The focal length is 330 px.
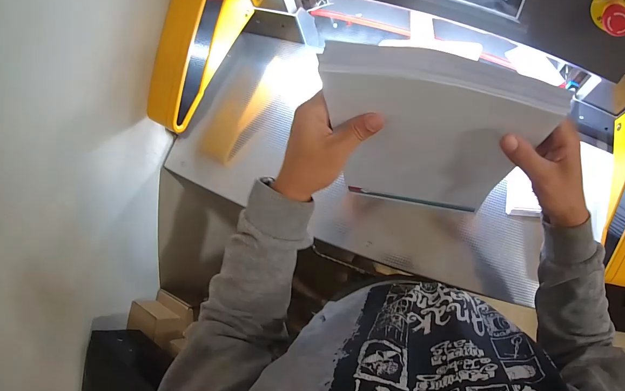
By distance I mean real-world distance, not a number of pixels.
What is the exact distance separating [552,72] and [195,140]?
744 millimetres

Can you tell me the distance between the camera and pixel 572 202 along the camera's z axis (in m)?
0.240

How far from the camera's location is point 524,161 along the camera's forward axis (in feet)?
0.789

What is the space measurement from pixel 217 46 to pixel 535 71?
594 mm

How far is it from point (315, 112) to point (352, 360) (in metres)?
0.228

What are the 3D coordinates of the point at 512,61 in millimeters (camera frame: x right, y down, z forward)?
(381, -250, 513)

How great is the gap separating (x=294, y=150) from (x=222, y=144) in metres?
0.412

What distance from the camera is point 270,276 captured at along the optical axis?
0.366 meters

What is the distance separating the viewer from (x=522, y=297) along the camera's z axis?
1.410 feet

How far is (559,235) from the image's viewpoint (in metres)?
0.266

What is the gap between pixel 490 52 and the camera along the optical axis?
530 mm

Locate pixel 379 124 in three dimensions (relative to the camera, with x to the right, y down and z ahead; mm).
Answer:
(63, -68, 306)

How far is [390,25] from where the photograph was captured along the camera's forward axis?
0.567 meters

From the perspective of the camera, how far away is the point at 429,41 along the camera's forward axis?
0.525 m

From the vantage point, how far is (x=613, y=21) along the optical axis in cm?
19.1

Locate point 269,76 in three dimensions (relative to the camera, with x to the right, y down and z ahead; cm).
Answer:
(-10.0, -25.9, 70.2)

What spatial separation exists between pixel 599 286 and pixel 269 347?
0.385m

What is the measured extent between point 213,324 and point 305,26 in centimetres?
53.1
